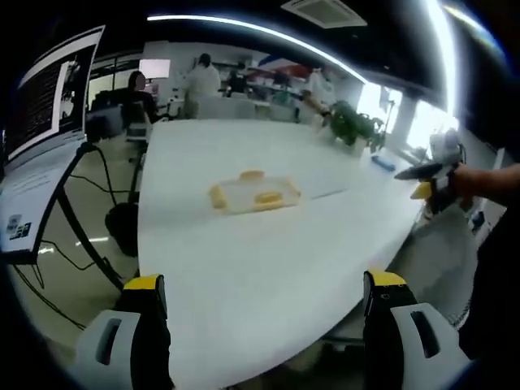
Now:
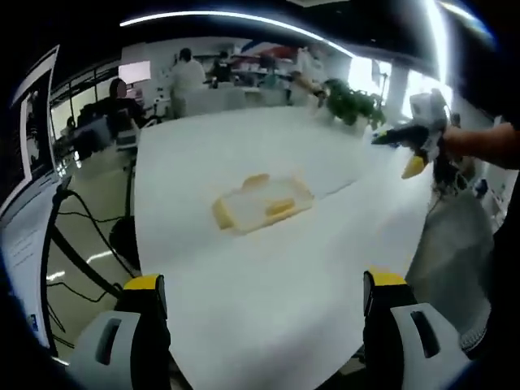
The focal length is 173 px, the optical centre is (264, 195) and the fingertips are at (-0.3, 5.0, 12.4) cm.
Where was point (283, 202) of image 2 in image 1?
[271, 193]
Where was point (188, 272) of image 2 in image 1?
[179, 240]
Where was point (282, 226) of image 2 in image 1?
[270, 215]
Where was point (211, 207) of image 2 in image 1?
[209, 191]
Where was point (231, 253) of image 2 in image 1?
[220, 227]
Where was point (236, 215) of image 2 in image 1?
[229, 200]
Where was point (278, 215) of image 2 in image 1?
[266, 204]
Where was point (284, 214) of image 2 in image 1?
[272, 204]
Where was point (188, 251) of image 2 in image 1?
[183, 222]
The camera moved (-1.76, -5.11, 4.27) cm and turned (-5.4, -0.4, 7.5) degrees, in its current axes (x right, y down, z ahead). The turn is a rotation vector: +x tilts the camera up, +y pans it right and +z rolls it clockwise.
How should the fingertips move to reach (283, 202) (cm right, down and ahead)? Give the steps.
Match in image 1: (271, 193)
Lens distortion: small
Corrected for the turn = (271, 193) rotated by (5.4, 0.4, -7.5) degrees = (271, 176)
Parallax in y = 176 − 202 = -26 px
Pixels from centre = 176 − 195 = -19 px
Depth = (focal length × move down − pixels from centre × move ahead) ÷ parallax = (173 × (-5.11) − (-19) × 4.27) ÷ (-26) = (-884.03 − (-81.13)) ÷ (-26) = -802.9 ÷ (-26) = 30.9 cm
Right of the camera = (x − centre x) × depth ÷ focal length = (283 − 264) × 30.9 ÷ 173 = 3.4 cm
Down from the camera = (y − centre y) × depth ÷ focal length = (202 − 195) × 30.9 ÷ 173 = 1.3 cm
Offset = (right, down, depth) − fingertips = (3.4, 1.3, 30.9) − (-0.3, 5.0, 12.4) = (3.7, -3.7, 18.5) cm
Between the fingers? no
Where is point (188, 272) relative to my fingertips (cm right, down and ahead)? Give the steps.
Match in image 1: (179, 240)
Lens distortion: too large to triangulate
Depth ≈ 21.9 cm
Right of the camera ≈ -11.4 cm
Down from the camera ≈ 11.4 cm
Offset = (right, down, depth) − fingertips = (-11.4, 11.4, 21.9) − (-0.3, 5.0, 12.4) = (-11.1, 6.4, 9.5) cm
Between the fingers? no
